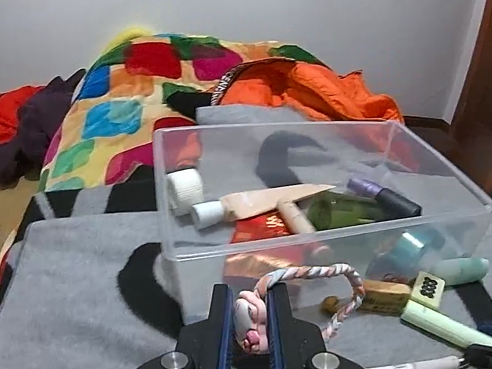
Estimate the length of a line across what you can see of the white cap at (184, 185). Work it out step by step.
Real span ≈ 3.8 cm
Edges: (182, 169), (188, 212)
Span in the image = sqrt((188 - 182)^2 + (212 - 169)^2) = 43 px
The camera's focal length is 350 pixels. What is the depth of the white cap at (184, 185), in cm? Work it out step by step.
Distance from the camera = focal length * real span / span in the image = 350 * 3.8 / 43 = 30.9 cm
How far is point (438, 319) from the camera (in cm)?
21.6
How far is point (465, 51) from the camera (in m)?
1.980
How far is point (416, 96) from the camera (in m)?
2.179
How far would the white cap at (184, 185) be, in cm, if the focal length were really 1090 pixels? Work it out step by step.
Distance from the camera = focal length * real span / span in the image = 1090 * 3.8 / 43 = 96.3 cm
